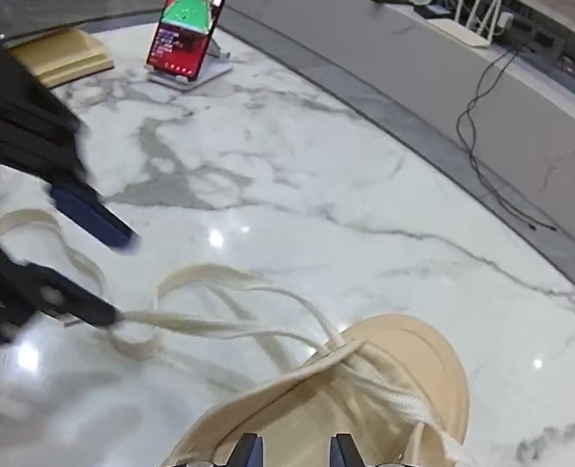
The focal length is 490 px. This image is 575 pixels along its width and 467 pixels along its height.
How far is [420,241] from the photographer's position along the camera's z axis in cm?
43.5

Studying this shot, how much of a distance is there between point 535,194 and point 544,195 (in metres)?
0.028

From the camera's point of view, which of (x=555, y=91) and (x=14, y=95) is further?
(x=555, y=91)

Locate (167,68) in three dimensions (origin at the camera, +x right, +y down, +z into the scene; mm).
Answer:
(-138, -196, 553)

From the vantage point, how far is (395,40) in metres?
1.561

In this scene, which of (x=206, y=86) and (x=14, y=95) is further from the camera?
(x=206, y=86)

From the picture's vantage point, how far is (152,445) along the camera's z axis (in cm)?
25.1

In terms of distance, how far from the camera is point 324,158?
505 mm

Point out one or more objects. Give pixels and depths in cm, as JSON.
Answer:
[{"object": "phone", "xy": [196, 33], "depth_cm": 53.0}]

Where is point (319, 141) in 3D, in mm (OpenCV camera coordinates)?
(34, -99, 529)

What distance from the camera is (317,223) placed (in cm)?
42.3

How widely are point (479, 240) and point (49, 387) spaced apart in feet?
1.275

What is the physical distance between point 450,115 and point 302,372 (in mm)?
1447

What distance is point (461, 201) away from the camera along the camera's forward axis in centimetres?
50.4

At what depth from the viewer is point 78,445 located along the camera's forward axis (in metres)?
0.242

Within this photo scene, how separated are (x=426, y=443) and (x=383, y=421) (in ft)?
0.081

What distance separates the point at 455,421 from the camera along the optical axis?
0.242 m

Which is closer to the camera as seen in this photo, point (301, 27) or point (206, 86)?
point (206, 86)
